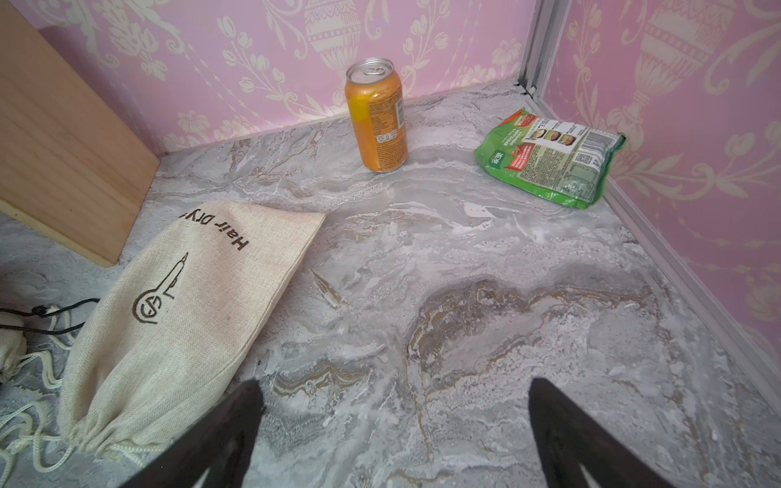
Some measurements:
Moving straight at a fixed speed, which of the beige pouch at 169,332 or the green packet at 549,156 would take the camera more seconds to touch?
Answer:
the green packet
Suppose a light puff of air blows the green packet at 549,156 slightly toward the camera's right. Do the green packet at 549,156 and the beige pouch end up further apart or closer together?
Answer:
further apart
To narrow the gap between the beige pouch and the green packet at 549,156 by nudging only the green packet at 549,156, which side of the green packet at 549,156 do you touch, right or left, in the camera's view?
Answer:
right
Is `depth(the beige pouch) - depth(the green packet at 549,156)` negative or positive?
Answer:
negative
